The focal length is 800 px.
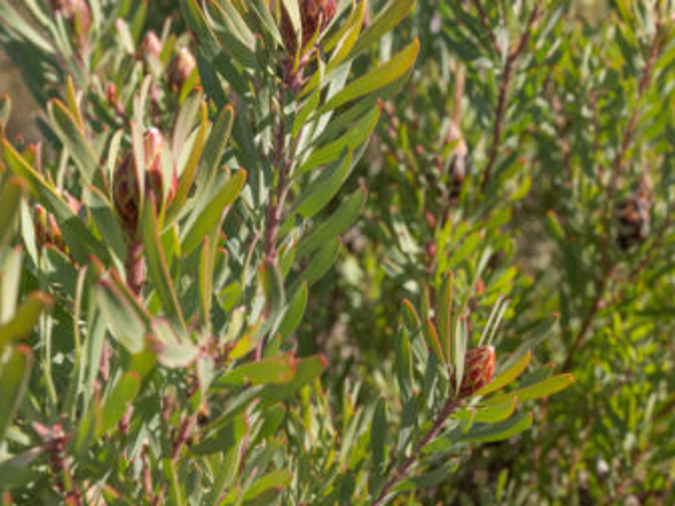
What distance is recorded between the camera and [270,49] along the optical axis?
0.53 meters

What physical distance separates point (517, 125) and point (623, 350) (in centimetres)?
33

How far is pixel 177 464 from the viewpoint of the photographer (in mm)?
534

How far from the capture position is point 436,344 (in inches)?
21.1

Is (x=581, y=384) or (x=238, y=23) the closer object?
(x=238, y=23)

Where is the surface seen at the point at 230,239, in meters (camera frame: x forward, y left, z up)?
(0.60, 0.08, 0.01)

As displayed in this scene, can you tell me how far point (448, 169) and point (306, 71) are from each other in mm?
457

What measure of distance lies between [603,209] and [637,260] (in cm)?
8

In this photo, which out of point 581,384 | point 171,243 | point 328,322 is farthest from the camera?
point 328,322

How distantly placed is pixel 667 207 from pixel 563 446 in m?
0.40

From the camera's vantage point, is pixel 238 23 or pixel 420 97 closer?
pixel 238 23

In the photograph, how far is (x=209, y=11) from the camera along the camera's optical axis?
0.51 m

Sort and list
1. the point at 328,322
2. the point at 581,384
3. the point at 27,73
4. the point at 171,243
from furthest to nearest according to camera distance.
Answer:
1. the point at 328,322
2. the point at 581,384
3. the point at 27,73
4. the point at 171,243

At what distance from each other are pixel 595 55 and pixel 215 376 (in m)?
0.82

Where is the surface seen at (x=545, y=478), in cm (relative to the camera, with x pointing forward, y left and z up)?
(109, -29, -31)

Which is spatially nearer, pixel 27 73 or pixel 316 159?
pixel 316 159

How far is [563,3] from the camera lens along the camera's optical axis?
877 mm

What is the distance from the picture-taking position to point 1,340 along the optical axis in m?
0.35

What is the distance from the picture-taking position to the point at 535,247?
6.11 ft

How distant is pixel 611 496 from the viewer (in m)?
1.03

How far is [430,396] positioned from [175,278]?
0.67 ft

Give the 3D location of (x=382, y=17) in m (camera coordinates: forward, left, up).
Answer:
(0.49, -0.03, 0.14)

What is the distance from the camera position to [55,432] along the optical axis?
466 mm
